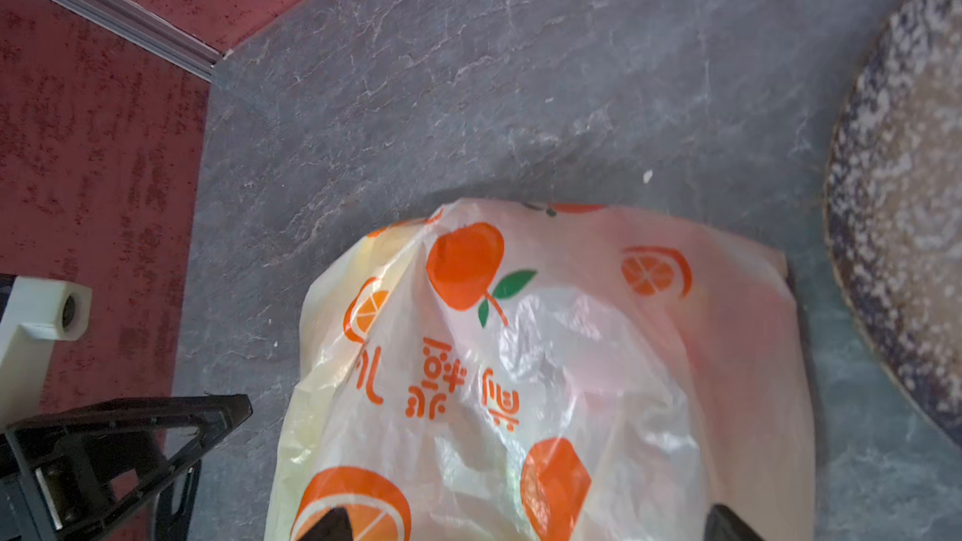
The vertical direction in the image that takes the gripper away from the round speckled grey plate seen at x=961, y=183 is down.
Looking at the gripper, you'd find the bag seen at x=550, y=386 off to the right in this shot.
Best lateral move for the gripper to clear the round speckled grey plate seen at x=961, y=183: left.
